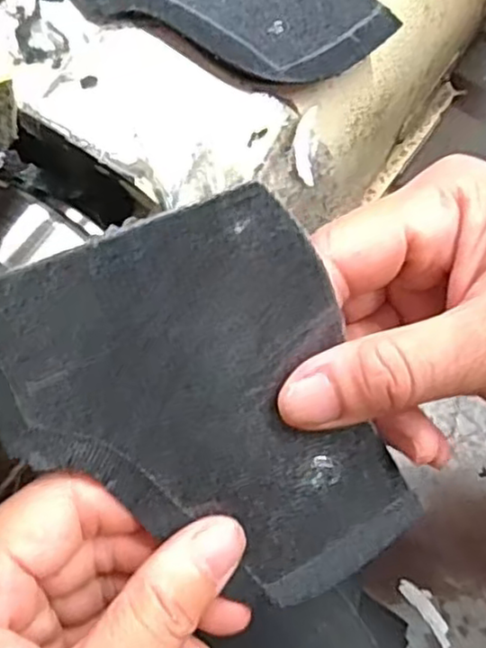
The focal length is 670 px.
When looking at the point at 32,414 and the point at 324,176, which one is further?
the point at 324,176

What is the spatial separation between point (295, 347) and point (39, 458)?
71mm

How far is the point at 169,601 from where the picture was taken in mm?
155

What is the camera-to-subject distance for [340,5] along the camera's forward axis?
254mm

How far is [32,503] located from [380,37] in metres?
0.204

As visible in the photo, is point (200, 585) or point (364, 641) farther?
point (364, 641)

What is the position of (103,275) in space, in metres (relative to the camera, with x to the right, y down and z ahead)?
(-0.034, -0.012, 0.160)

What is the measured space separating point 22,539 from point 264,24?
19.5cm

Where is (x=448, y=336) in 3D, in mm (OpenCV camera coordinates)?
(49, 3, 166)

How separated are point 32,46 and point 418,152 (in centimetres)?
23.5

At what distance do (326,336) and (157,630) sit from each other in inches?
3.31

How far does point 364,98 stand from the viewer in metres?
0.279

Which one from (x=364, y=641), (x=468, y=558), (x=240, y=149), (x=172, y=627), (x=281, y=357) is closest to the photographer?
(x=172, y=627)

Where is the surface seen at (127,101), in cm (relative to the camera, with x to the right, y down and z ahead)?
(-4.2, -8.0, 24.2)

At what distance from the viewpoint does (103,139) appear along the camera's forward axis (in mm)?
235

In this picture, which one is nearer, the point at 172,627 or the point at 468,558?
the point at 172,627

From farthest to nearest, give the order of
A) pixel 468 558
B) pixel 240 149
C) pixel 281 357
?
1. pixel 468 558
2. pixel 240 149
3. pixel 281 357

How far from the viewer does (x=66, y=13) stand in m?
0.249

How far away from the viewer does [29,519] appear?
0.159 metres

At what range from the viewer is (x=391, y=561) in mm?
331

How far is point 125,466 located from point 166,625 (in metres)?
0.039

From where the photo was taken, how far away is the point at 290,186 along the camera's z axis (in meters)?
0.248

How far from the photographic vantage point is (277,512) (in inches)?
7.11
